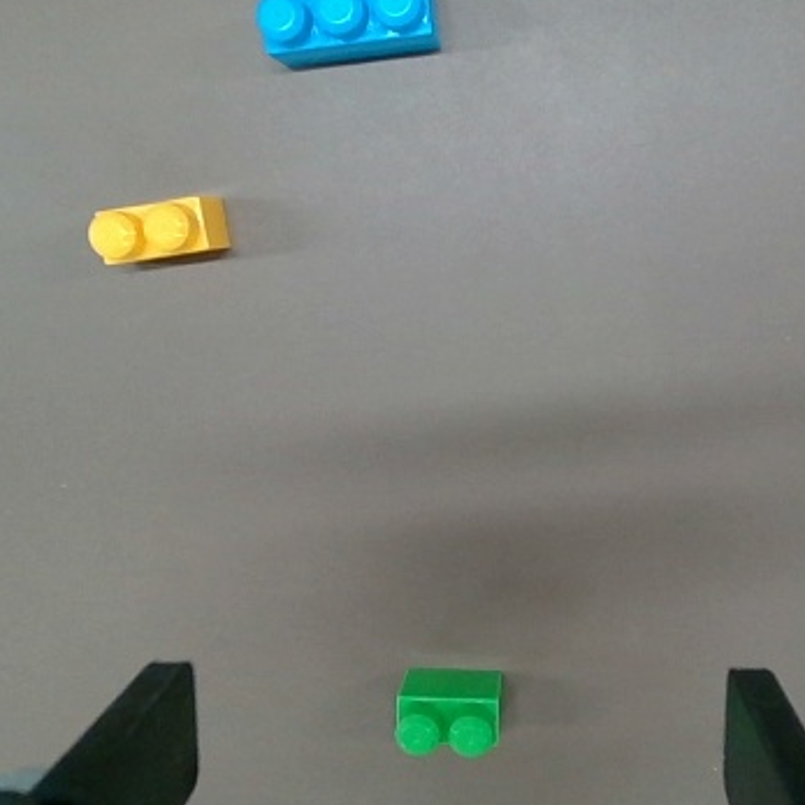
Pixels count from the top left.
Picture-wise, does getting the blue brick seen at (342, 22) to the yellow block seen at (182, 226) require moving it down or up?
Down.
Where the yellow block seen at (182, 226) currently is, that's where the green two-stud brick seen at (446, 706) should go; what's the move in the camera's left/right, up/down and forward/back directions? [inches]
Left by 5.7 inches, up by 11.2 inches, back by 1.6 inches.
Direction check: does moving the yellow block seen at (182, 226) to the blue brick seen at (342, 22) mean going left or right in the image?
Right.
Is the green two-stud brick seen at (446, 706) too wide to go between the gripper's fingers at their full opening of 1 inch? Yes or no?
Yes.
